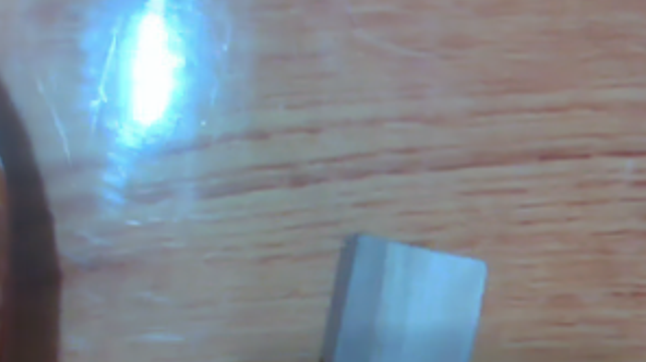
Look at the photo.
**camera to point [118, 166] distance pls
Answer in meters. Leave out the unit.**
0.235

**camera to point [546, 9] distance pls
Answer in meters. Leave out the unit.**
0.250

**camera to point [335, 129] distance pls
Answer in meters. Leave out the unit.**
0.242

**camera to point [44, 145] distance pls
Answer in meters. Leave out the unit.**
0.234

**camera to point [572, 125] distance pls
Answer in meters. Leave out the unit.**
0.249

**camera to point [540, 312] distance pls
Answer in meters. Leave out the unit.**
0.246

